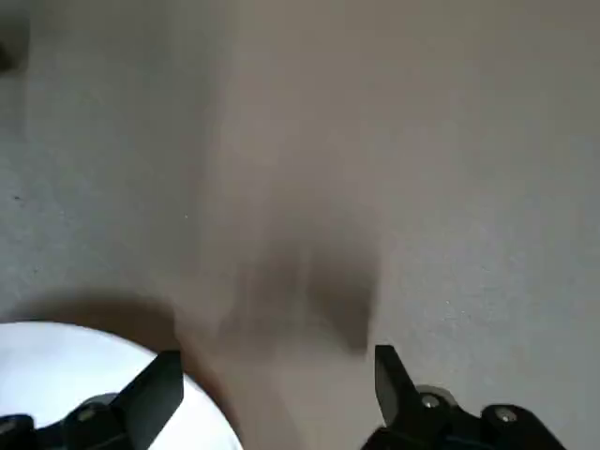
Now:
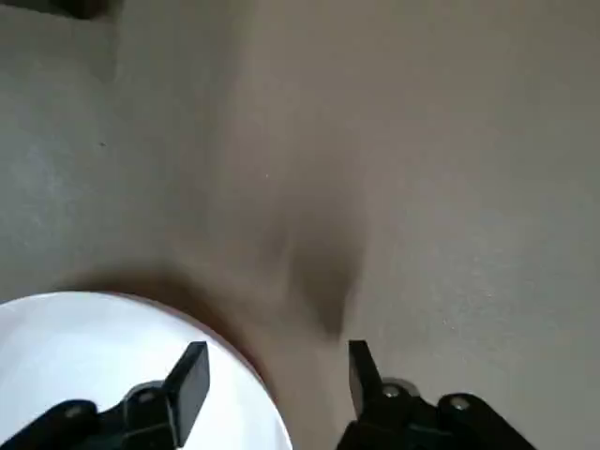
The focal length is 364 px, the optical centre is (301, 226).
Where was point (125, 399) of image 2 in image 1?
on the gripper
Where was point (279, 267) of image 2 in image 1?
[209, 308]
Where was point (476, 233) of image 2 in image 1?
[404, 257]
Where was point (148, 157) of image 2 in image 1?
[66, 206]
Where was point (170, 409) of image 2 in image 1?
on the gripper
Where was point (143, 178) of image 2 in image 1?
[62, 228]
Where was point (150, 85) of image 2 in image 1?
[62, 135]
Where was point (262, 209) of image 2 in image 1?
[185, 250]
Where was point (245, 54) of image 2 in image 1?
[154, 99]
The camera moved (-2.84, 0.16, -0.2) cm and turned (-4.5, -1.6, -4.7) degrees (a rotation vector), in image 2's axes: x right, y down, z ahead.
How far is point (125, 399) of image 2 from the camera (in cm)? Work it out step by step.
Match in image 1: it moves with the camera, so can't triangulate
Depth ~ 10.4 cm
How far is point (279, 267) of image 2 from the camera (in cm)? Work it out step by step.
Match in image 1: (209, 308)
Lens distortion: small
Without the rotation = (209, 308) rotated by (4.5, 1.6, 4.7) degrees = (216, 271)
Shift in x = 216 - 279 = -63 px
Pixels from centre = 216 - 301 = -85 px
Depth = (focal length * move right - pixels from centre * move ahead) / shift = (364 * (-2.84) - (-85) * (-0.2)) / (-63) = (-1033.76 - 17) / (-63) = -1050.76 / (-63) = 16.7 cm
